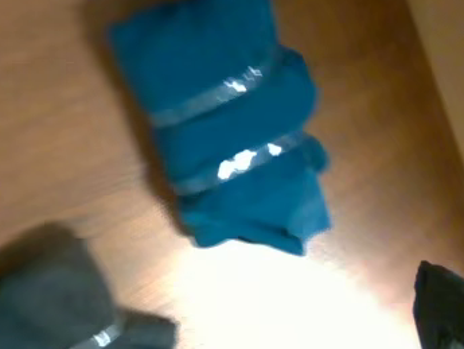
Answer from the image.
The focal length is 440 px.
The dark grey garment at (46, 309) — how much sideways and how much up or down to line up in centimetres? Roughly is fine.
9 left, 18 down
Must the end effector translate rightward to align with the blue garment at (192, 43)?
Yes.
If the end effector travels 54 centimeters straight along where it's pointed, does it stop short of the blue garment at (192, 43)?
No.
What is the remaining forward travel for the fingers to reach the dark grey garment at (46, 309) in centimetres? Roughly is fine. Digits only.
16
